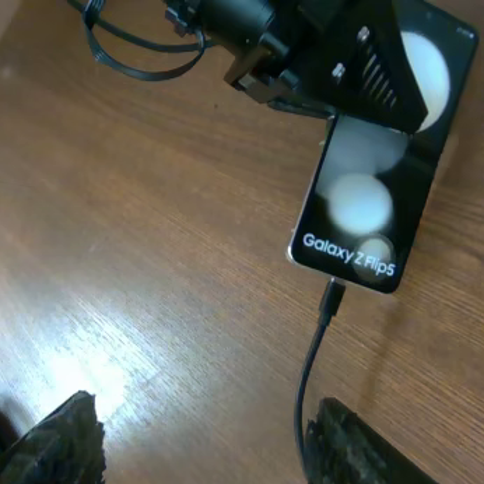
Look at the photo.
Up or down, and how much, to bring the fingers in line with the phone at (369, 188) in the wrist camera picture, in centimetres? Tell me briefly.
It's 0.4 centimetres up.
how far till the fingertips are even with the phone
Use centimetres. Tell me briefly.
Approx. 15.3 centimetres.
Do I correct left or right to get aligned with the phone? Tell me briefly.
That's right.
